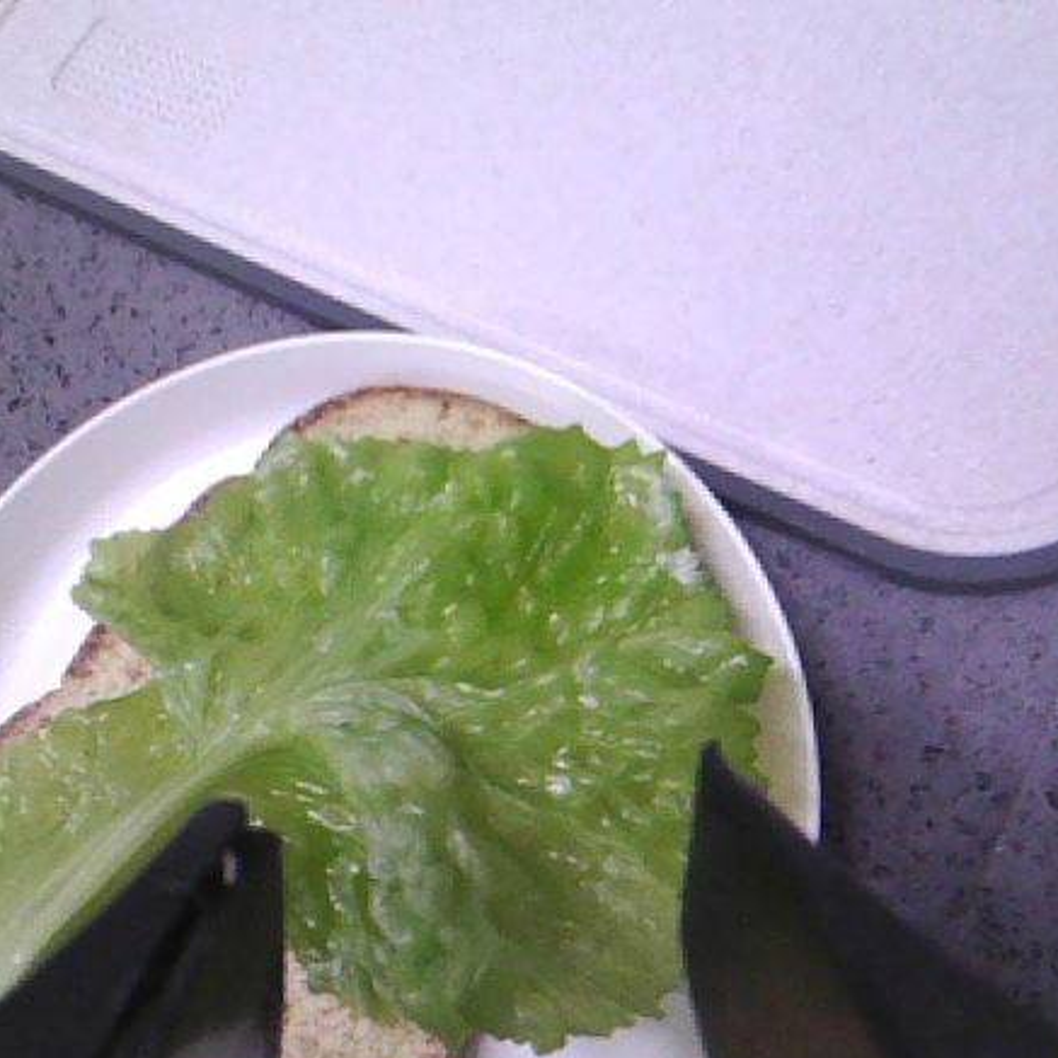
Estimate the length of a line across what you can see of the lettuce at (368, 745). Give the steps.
Actual size ≈ 13.5 cm
Endpoints: (0, 764), (754, 726)
Size in pixels = √((754 − 0)² + (764 − 726)²) = 755 px
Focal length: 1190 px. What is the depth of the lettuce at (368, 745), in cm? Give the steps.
Distance = focal length × actual size ÷ size in pixels = 1190 × 13.5 ÷ 755 = 21.3 cm
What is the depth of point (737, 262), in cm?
26.1
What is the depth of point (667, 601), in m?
0.208
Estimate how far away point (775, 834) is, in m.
0.099
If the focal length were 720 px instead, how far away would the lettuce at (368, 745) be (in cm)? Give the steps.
Distance = focal length × actual size ÷ size in pixels = 720 × 13.5 ÷ 755 = 12.9 cm
